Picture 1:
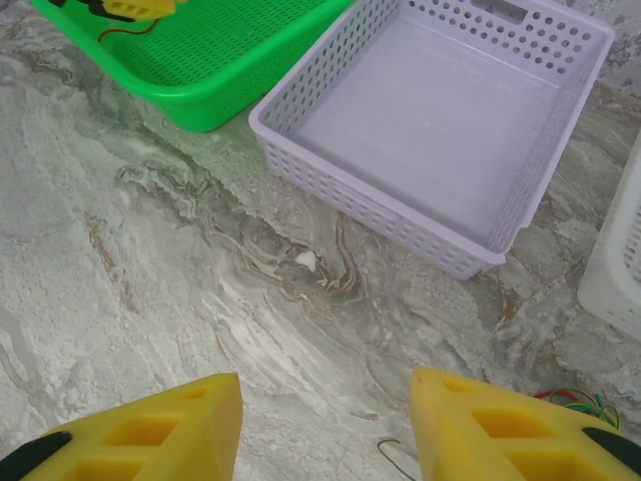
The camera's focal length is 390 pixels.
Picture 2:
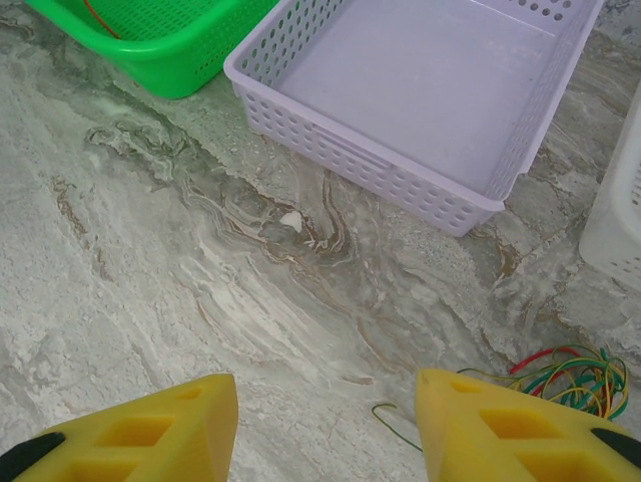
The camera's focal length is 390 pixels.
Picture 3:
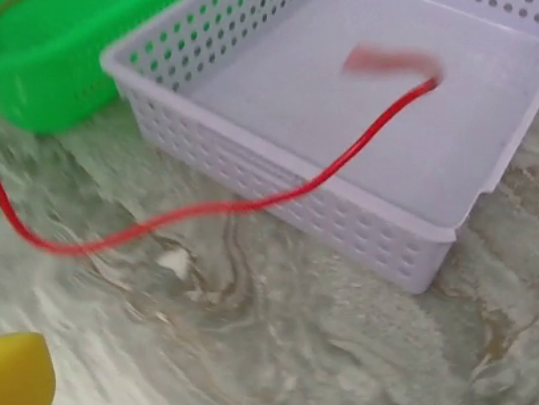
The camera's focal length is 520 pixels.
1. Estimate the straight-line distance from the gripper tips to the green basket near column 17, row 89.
30.9 cm
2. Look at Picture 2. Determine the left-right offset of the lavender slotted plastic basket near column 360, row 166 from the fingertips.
right by 3.4 cm
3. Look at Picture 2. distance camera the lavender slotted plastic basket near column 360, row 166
33.9 cm
